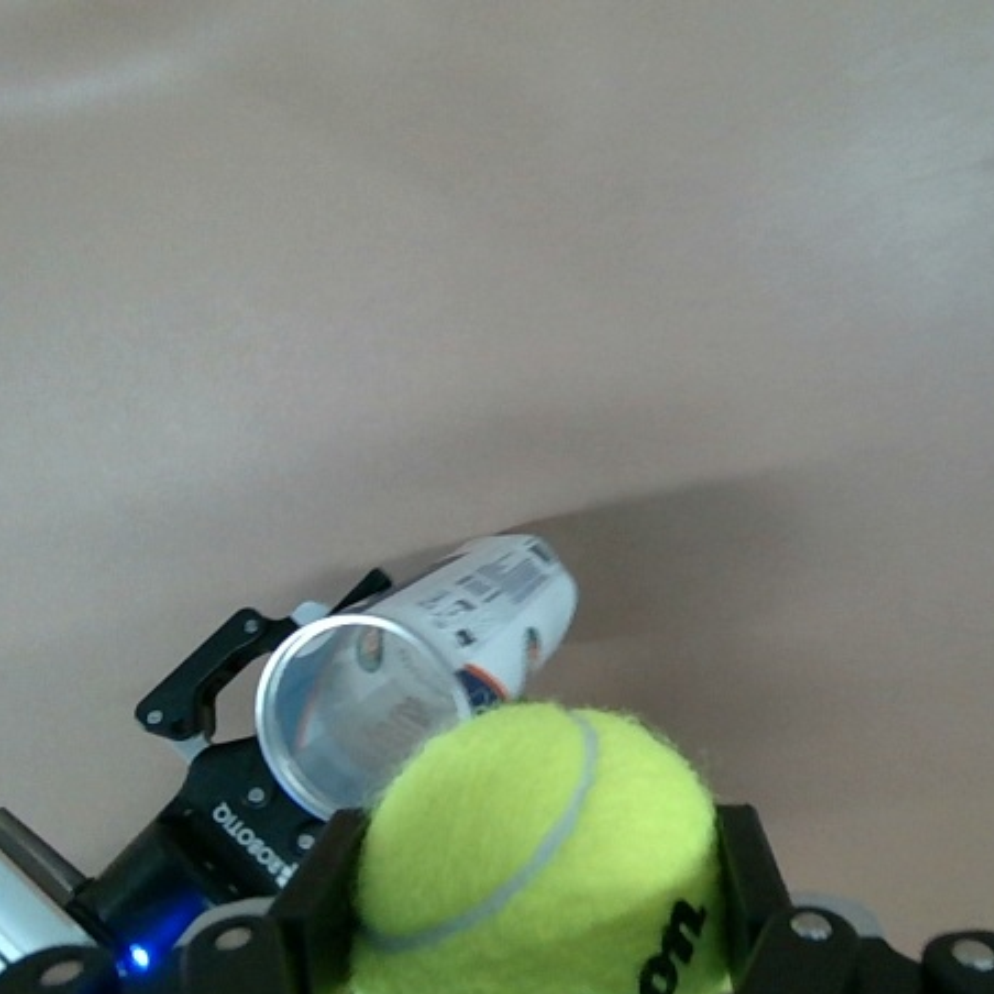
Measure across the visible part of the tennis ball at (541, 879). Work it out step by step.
Real size: about 5.6 cm
Opposite edges: (359, 879), (718, 879)
Size in pixels = 718 - 359 = 359 px
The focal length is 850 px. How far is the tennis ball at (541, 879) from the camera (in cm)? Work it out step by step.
Depth = focal length * real size / size in pixels = 850 * 5.6 / 359 = 13.3 cm
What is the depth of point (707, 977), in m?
0.127
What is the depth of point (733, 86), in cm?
40.5
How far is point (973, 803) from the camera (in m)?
0.480
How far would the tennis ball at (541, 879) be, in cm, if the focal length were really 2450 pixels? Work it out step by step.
Depth = focal length * real size / size in pixels = 2450 * 5.6 / 359 = 38.2 cm
